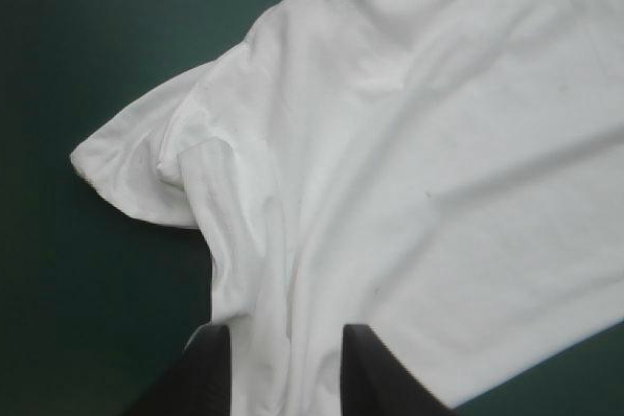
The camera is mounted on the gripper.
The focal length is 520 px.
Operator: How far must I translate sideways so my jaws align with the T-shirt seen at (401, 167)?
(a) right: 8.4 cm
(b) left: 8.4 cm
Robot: (a) right: 8.4 cm
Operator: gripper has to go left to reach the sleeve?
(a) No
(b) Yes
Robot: (b) Yes
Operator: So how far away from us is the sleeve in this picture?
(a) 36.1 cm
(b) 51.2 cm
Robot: (a) 36.1 cm
